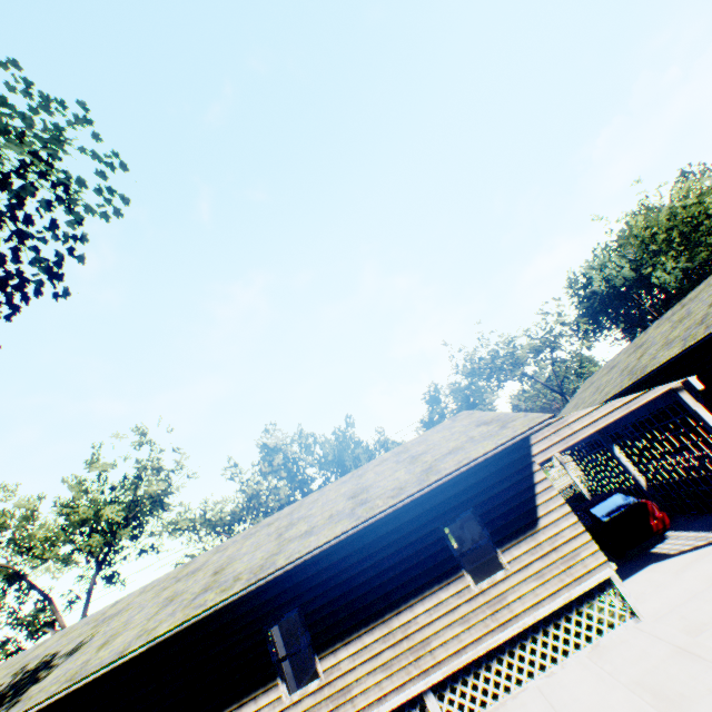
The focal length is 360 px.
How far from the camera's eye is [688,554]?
954 centimetres

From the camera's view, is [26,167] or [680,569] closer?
[26,167]

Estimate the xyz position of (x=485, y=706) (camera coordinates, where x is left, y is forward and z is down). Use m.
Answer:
(-2.90, 7.96, 7.85)

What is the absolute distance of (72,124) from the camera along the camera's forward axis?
353 inches

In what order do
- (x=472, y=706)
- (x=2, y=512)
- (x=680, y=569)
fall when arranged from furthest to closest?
(x=2, y=512), (x=680, y=569), (x=472, y=706)

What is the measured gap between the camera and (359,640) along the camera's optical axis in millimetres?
8414

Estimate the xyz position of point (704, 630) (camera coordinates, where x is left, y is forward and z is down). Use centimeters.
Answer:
(-642, 655, 505)

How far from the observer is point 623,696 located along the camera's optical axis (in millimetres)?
6086

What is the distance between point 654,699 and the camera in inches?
224

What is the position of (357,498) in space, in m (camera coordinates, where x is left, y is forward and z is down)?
(-0.05, 10.37, 4.16)

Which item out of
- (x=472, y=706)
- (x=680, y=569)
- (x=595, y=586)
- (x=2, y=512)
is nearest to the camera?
(x=472, y=706)

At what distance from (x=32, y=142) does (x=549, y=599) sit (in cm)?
1563

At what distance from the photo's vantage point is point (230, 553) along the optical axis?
470 inches

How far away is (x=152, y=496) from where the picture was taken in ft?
89.3

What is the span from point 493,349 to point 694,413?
36647 millimetres

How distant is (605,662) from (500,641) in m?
1.99

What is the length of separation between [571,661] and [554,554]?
2052 millimetres

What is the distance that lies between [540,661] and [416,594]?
9.45 feet

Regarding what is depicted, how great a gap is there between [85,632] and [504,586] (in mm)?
13328

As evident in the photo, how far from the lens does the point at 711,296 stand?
1369 cm

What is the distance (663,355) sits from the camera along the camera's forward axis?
44.7 feet

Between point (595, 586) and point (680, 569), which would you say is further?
point (680, 569)
